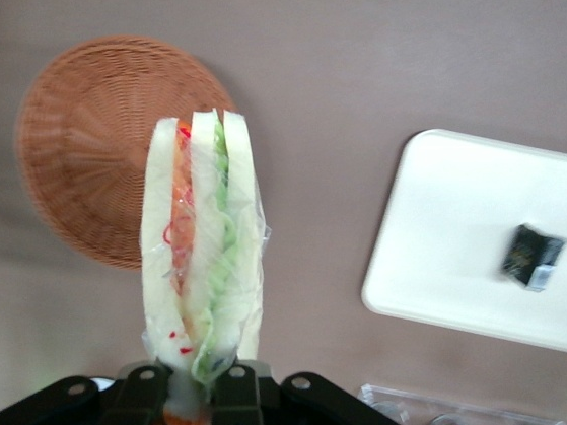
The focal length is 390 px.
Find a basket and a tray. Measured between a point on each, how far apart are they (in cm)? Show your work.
Basket: at (91, 144), depth ≈ 53.3 cm
Tray: at (461, 235), depth ≈ 53.9 cm
Gap across the image ≈ 52.1 cm
Depth gap = 53.9 − 53.3 = 0.6 cm
Total distance = √(gap across the image² + depth gap²) = √(52.1² + 0.6²) = 52.1 cm
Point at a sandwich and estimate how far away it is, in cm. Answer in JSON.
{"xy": [200, 245], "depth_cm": 13.6}
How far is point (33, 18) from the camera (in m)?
0.506
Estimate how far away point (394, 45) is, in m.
0.482
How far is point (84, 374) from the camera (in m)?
0.652
